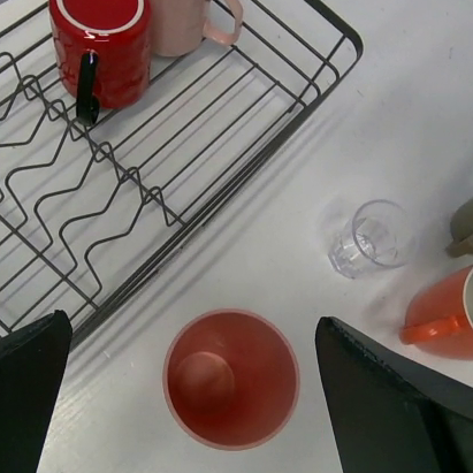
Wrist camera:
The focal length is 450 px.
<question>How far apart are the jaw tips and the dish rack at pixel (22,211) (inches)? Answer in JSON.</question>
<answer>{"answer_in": 12.6}</answer>
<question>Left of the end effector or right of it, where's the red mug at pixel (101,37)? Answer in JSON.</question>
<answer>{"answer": "left"}</answer>
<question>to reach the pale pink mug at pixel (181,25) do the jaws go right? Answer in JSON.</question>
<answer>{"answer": false}</answer>
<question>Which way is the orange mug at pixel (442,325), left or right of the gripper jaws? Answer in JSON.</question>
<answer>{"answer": "right"}</answer>
